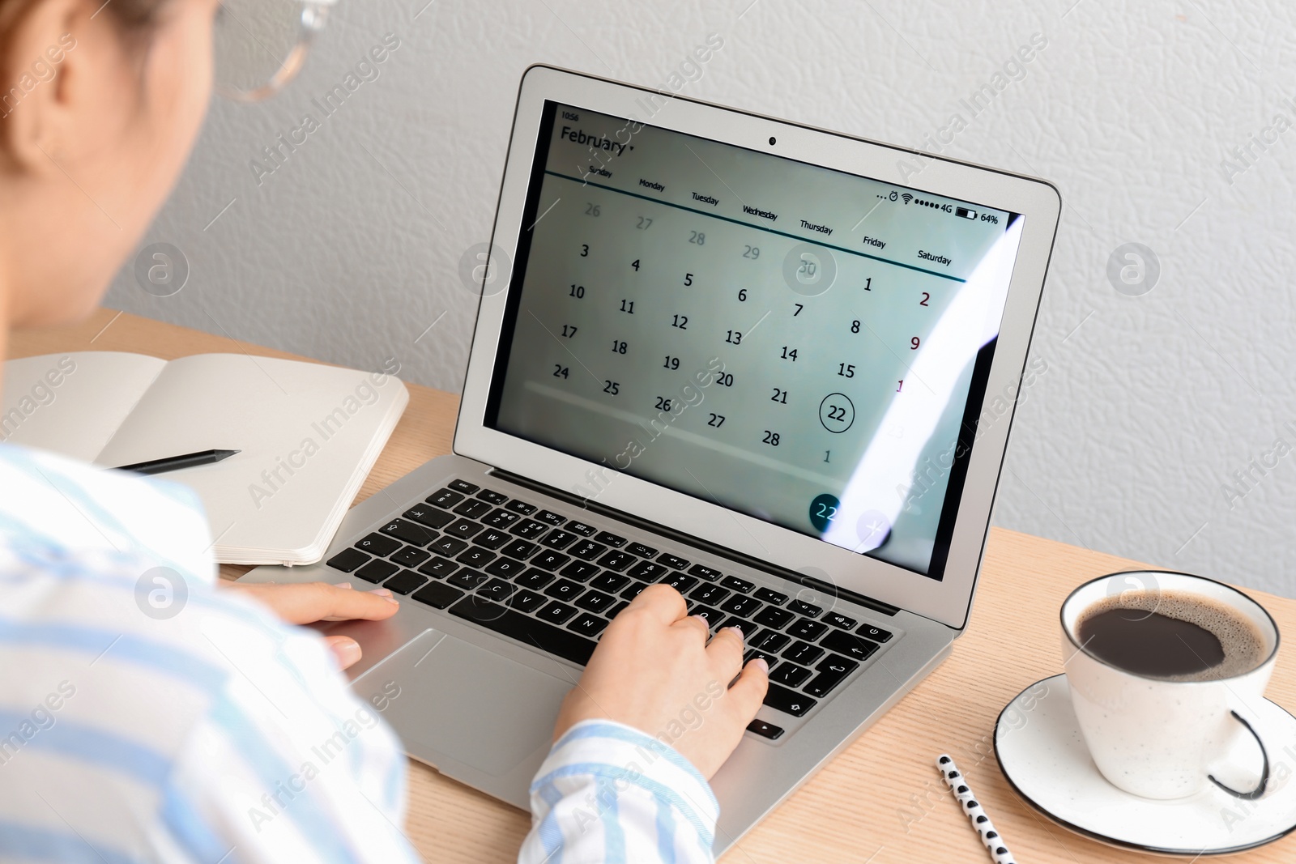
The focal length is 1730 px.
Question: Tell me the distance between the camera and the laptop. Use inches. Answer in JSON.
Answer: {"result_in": 34.3}

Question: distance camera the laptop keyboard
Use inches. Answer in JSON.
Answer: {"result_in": 32.7}

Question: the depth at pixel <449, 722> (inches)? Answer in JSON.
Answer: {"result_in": 29.3}

